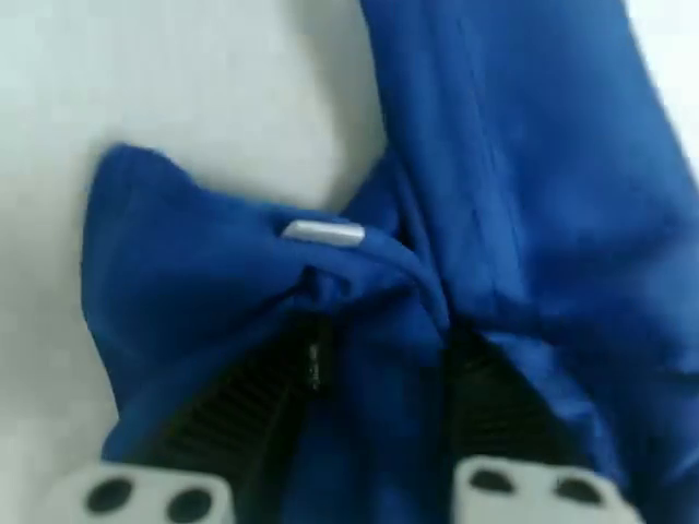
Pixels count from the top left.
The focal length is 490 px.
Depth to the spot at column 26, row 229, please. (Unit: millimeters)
123 millimeters

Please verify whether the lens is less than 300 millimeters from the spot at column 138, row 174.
yes

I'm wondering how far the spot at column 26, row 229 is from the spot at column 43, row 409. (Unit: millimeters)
50 millimeters

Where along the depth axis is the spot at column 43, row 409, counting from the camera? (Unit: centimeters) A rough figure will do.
13 centimeters

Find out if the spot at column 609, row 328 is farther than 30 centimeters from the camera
no

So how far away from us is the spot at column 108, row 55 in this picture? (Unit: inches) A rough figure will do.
5 inches

